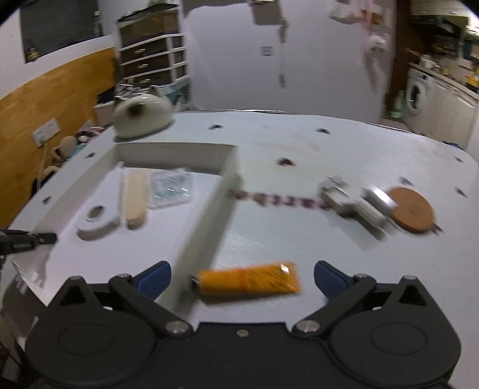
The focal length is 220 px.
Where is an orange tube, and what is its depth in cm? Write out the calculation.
Pixel: (248, 281)
Endpoints: (245, 267), (248, 296)
Size in pixels = sqrt((248 - 245)^2 + (296 - 267)^2) = 29 px
Real size: about 3.1 cm
Distance = focal length * real size / size in pixels = 220 * 3.1 / 29 = 23.5 cm
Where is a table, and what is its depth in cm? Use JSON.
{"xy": [299, 240], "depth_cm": 26.7}
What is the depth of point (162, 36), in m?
0.824
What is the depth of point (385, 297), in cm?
7.2
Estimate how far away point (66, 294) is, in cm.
6.2
